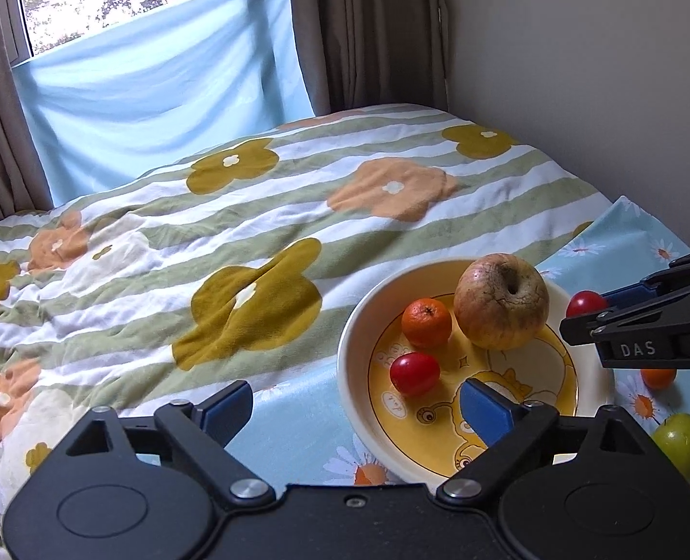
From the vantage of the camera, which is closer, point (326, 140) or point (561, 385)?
point (561, 385)

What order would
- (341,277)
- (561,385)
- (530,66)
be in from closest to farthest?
(561,385), (341,277), (530,66)

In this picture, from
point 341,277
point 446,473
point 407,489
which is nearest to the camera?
point 407,489

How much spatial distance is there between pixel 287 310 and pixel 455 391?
34.9cm

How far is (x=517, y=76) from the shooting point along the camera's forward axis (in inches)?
36.93

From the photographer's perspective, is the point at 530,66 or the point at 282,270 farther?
the point at 530,66

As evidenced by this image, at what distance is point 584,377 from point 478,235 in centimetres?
45.6

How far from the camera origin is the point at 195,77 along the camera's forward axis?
3.679ft

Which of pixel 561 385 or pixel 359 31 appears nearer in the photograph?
pixel 561 385

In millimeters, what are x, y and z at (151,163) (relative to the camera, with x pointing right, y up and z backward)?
(-762, 469, -1227)

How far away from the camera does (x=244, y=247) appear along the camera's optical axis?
0.694m

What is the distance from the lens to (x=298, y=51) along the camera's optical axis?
1.141m

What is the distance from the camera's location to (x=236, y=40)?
110.1cm

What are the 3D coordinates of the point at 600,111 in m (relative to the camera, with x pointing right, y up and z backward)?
(0.684, 0.475, -0.719)

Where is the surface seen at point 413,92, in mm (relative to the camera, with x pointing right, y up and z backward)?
(274, 776, -1320)

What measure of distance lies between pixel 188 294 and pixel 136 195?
472mm

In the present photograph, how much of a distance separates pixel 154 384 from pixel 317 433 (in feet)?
1.219

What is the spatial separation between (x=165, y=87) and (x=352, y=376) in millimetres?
1352

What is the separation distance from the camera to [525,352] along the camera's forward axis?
0.251 meters

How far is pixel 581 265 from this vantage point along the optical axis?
0.322 metres

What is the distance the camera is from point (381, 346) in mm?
270

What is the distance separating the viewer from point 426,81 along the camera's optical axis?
128.3 cm

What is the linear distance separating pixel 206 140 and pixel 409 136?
0.800m
